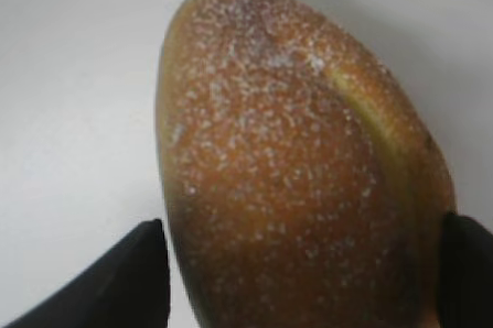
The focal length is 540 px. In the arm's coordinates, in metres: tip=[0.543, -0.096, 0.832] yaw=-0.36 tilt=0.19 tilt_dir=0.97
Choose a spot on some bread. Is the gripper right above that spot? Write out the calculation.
Bread: at (307, 178)
Going straight down, the gripper lands at: (302, 255)
Error right in the image ≈ 0.001 m
Error up in the image ≈ 0.021 m
Image right, in the arm's axes = (cos(yaw), sin(yaw)) = (cos(-0.36), sin(-0.36)) = (0.936, -0.352)
Image up, in the arm's axes = (-sin(yaw), cos(yaw)) = (0.352, 0.936)
Move = error right × image right + error up × image up = 0.001 × (0.936, -0.352) + 0.021 × (0.352, 0.936) = (0.008, 0.019) m
New position = tip + move = (0.543, -0.096) + (0.008, 0.019) = (0.551, -0.077) m
Distance to move = √(0.008² + 0.019²) = 0.021 m
Lined up (within 0.02 m)? 0.021 ≥ 0.02, so no
